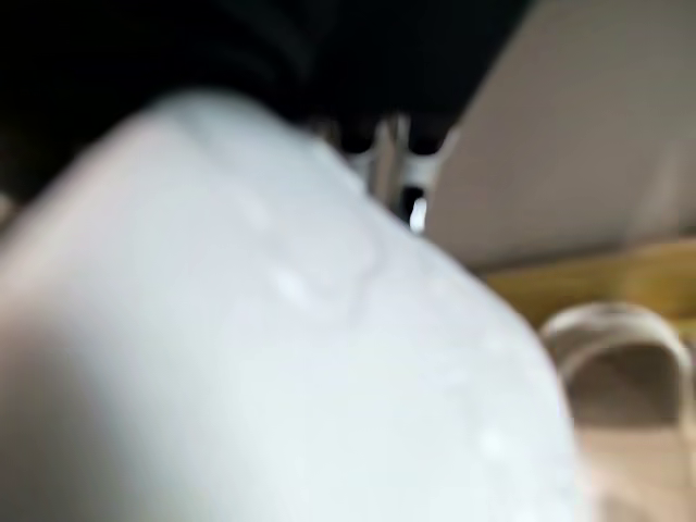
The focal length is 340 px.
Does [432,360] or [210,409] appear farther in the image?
[432,360]

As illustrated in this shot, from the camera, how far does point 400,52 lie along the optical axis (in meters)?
0.063

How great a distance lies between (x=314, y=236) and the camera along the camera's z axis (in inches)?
2.63

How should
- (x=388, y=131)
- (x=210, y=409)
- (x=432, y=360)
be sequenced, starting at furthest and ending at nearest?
(x=388, y=131)
(x=432, y=360)
(x=210, y=409)

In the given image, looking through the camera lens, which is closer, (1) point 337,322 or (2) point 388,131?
(1) point 337,322

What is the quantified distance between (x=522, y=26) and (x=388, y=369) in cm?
32.4

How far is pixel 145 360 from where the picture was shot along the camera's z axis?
5.2 centimetres

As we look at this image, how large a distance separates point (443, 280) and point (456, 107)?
0.040 metres

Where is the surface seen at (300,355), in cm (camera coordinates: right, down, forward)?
(-0.5, 1.4, 6.0)

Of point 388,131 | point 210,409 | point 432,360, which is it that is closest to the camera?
point 210,409

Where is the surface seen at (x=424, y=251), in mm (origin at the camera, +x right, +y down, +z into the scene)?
(23, -6, 84)

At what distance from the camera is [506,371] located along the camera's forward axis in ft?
0.283

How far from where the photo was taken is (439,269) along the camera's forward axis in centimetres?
8.5

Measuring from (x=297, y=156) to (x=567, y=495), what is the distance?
0.108 m

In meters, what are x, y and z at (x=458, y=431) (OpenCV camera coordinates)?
(0.027, 0.033, 0.075)

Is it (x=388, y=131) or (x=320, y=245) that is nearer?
(x=320, y=245)

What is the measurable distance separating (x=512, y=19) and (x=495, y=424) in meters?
0.082

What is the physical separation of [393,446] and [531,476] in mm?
43

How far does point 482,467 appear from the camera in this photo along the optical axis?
7.6cm

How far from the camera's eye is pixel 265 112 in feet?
0.220

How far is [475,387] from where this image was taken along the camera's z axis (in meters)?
0.080

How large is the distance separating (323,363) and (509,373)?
5.3 cm

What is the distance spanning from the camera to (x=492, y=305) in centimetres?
9.4
